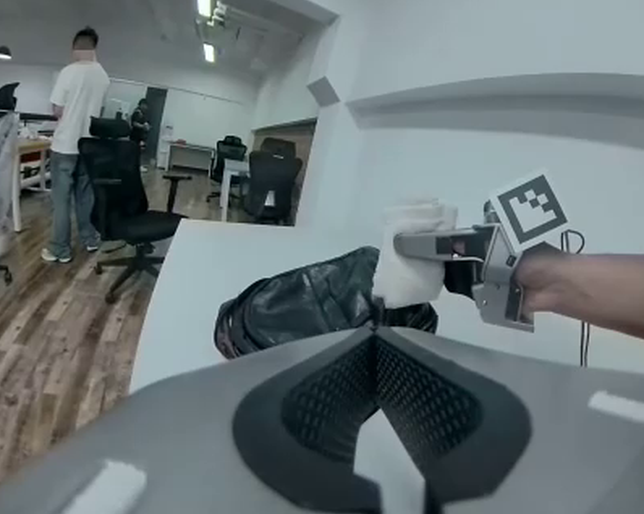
How far away from the viewer does the surface at (402, 282) sit in inches?
11.5 inches
Give me the range from the camera to the surface at (384, 92). (in inches)
43.2 inches
Let me know the depth of the surface at (319, 134). (in inches)
70.7 inches
Seen from the camera, which is farther off, the surface at (245, 91) or the surface at (364, 67)?
the surface at (245, 91)
